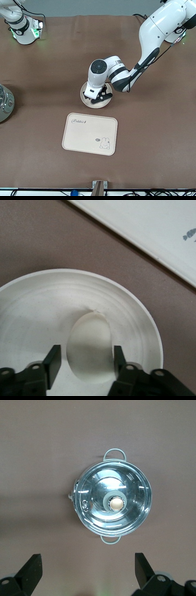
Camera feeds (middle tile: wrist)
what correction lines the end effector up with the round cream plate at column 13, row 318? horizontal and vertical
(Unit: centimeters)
Move the gripper 7.1 cm to the left and 4.4 cm up.
